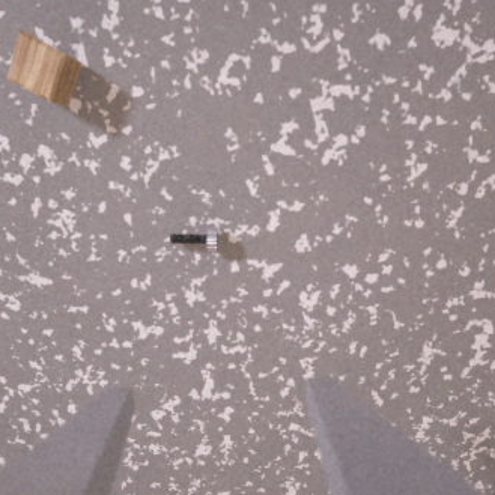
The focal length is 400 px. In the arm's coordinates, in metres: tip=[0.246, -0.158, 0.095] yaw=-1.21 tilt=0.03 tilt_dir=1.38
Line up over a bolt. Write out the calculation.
Bolt: pixel (197, 238)
Spot straight below the gripper: (231, 249)
Offset right in the image: about -0.019 m
Offset up in the image: about 0.009 m
Image right, in the arm's axes = (cos(yaw), sin(yaw)) = (cos(-1.21), sin(-1.21)) = (0.353, -0.936)
Image up, in the arm's axes = (-sin(yaw), cos(yaw)) = (0.936, 0.353)
Move = offset right * image right + offset up * image up = -0.019 * (0.353, -0.936) + 0.009 * (0.936, 0.353) = (0.002, 0.021) m
Target = tip + move = (0.246, -0.158) + (0.002, 0.021) = (0.248, -0.137) m
Length of the move = sqrt(0.002^2 + 0.021^2) = 0.021 m
Lined up before the move (within 0.02 m)? 0.021 >= 0.02, so no
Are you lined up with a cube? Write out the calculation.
Cube: pixel (44, 69)
Spot straight below the gripper: (231, 249)
Offset right in the image: about -0.084 m
Offset up in the image: about 0.096 m
Image right, in the arm's axes = (cos(yaw), sin(yaw)) = (cos(-1.21), sin(-1.21)) = (0.353, -0.936)
Image up, in the arm's axes = (-sin(yaw), cos(yaw)) = (0.936, 0.353)
Move = offset right * image right + offset up * image up = -0.084 * (0.353, -0.936) + 0.096 * (0.936, 0.353) = (0.060, 0.113) m
Target = tip + move = (0.246, -0.158) + (0.060, 0.113) = (0.306, -0.045) m
Length of the move = sqrt(0.060^2 + 0.113^2) = 0.128 m
Lined up (within 0.02 m)? 0.128 >= 0.02, so no
